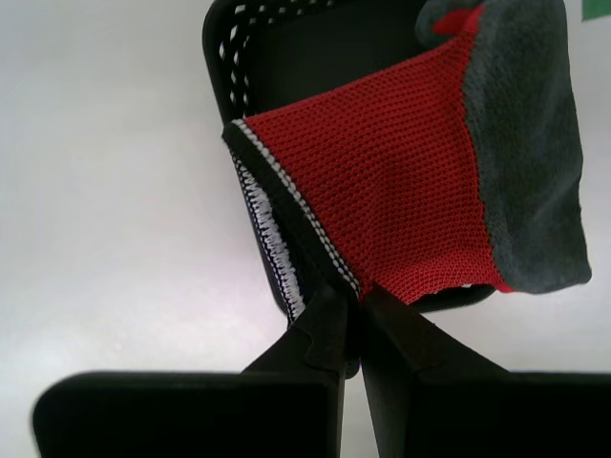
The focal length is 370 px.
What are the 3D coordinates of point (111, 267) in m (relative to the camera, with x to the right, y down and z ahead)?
(-0.152, 0.029, 0.288)

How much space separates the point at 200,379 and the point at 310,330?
0.037m

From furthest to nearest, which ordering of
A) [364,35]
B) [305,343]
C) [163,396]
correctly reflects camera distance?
1. [364,35]
2. [305,343]
3. [163,396]

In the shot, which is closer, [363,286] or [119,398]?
[119,398]

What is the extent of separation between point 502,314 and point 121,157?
0.294m

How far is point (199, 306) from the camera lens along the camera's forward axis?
284mm

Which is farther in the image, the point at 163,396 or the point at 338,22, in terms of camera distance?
the point at 338,22

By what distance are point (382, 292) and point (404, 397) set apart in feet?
0.105

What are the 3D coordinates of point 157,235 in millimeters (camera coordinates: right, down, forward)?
(-112, 4, 278)

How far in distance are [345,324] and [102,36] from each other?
28.1 cm

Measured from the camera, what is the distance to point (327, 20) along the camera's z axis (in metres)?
0.230

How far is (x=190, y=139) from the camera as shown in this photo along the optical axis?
26.2 centimetres

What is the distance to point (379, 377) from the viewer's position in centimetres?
7.6

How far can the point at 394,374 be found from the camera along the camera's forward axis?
0.216ft

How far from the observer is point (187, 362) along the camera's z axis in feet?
0.963

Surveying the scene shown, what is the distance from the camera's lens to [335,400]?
0.033 m

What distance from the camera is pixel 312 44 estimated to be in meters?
0.234

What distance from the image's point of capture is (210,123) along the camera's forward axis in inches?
10.16

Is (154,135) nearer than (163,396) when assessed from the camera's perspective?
No

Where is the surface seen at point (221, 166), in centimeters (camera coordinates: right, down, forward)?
(-6.0, -4.5, 26.3)

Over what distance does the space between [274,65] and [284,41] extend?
0.015m

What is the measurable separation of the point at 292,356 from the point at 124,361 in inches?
11.64

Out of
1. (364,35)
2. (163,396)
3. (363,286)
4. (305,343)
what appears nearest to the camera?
(163,396)
